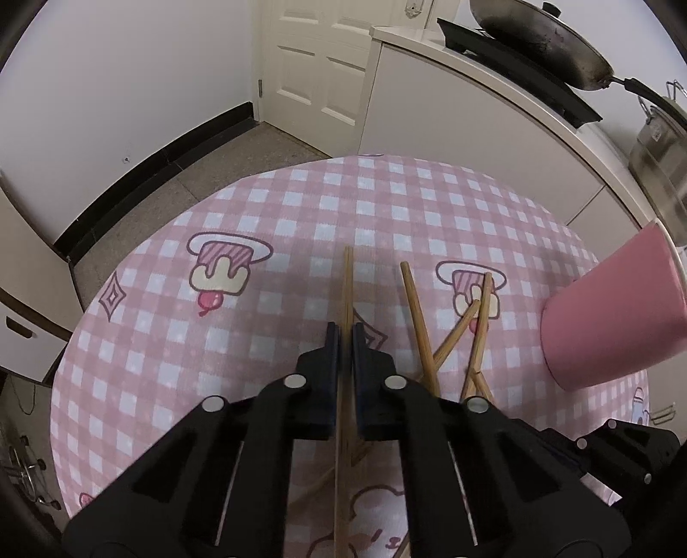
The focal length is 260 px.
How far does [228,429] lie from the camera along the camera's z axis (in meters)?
0.061

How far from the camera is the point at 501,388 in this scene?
12.3cm

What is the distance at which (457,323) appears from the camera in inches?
5.54

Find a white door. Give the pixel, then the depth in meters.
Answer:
(317,64), 0.895 meters

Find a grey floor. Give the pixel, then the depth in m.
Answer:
[171, 189], 1.044 m

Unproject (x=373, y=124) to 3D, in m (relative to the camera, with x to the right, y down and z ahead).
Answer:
(0.049, -0.243, 0.416)

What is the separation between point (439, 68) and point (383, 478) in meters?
0.427

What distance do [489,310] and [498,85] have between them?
29.5 centimetres

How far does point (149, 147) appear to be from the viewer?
96.0 centimetres

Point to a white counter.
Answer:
(472,107)

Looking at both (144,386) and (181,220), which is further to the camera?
(181,220)

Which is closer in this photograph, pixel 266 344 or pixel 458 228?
pixel 266 344

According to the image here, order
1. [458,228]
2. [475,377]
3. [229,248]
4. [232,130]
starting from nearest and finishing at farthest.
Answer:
[475,377], [229,248], [458,228], [232,130]

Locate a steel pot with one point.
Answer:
(657, 145)

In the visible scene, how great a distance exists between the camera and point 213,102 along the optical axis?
1.102 m

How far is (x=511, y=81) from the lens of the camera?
0.840 feet

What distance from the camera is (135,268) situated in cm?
12.9

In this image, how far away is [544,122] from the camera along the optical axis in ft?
0.754

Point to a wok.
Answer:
[541, 38]

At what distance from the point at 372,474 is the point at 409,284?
10.2cm

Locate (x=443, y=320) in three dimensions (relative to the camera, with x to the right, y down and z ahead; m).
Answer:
(0.055, 0.031, 0.141)

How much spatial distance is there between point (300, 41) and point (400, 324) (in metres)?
1.242

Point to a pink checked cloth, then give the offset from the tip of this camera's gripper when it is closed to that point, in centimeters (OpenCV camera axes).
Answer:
(300, 206), offset (-2.9, -7.3, 3.7)
